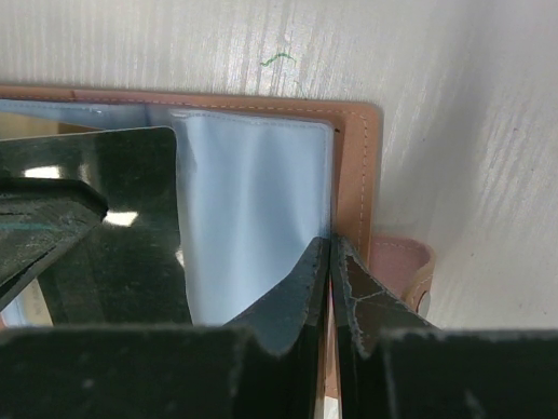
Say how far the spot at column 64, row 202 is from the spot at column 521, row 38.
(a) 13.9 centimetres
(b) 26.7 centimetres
a
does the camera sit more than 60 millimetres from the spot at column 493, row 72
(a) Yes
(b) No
a
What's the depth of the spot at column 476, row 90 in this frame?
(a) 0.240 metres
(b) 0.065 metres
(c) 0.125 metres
c
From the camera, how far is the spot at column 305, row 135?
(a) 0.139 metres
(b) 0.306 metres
a
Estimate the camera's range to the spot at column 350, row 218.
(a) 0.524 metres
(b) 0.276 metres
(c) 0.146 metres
c
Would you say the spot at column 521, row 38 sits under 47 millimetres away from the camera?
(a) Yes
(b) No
b
